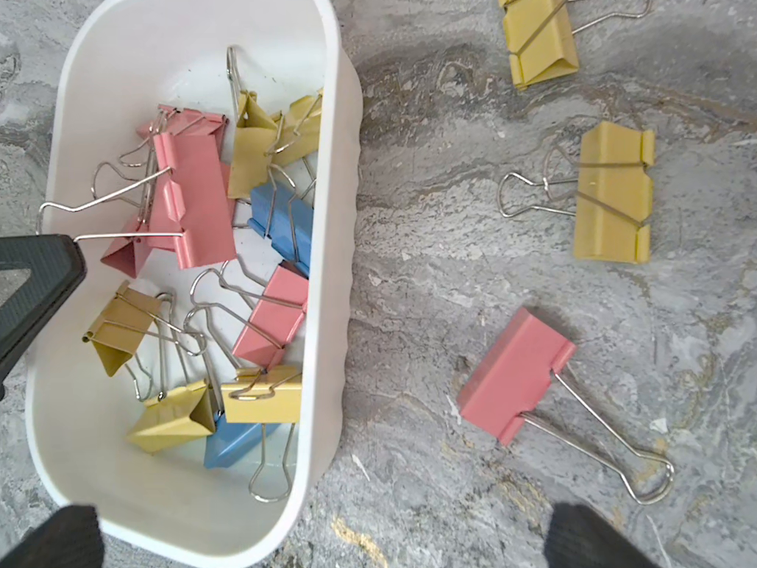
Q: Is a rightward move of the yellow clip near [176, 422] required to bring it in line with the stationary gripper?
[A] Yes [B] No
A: [A] Yes
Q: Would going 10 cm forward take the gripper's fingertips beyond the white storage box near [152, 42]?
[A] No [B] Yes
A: [A] No
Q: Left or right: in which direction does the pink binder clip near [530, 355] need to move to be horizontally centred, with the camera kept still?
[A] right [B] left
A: [B] left
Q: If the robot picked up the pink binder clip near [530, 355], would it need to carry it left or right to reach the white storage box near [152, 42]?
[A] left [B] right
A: [A] left
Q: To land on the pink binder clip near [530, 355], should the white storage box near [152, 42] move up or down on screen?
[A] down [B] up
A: [A] down
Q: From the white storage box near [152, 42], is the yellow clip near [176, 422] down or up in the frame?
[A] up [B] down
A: [B] down
